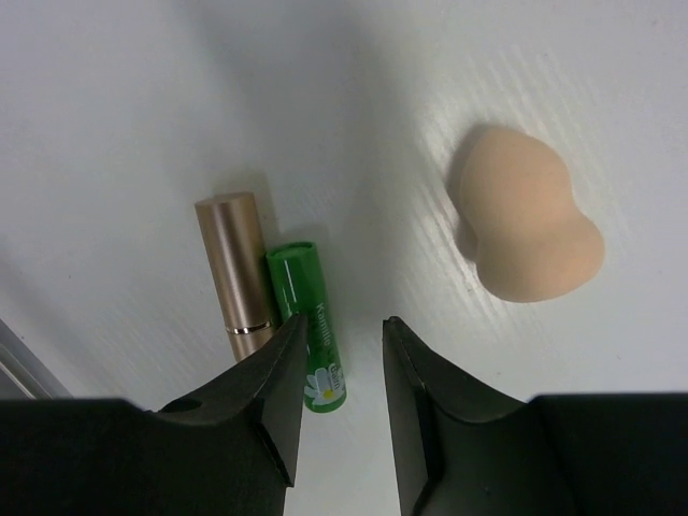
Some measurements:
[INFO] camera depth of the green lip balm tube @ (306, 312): 15.0 centimeters
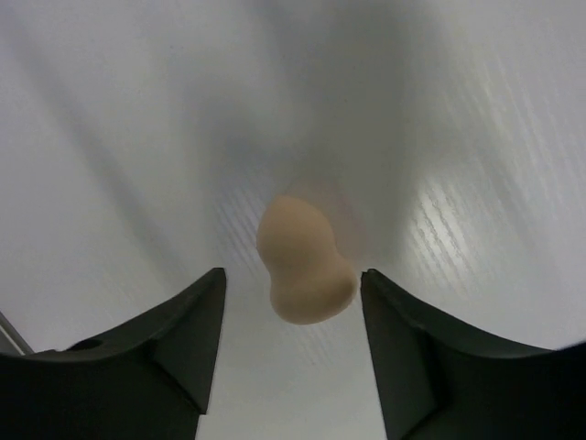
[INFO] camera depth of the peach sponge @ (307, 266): 14.7 centimeters
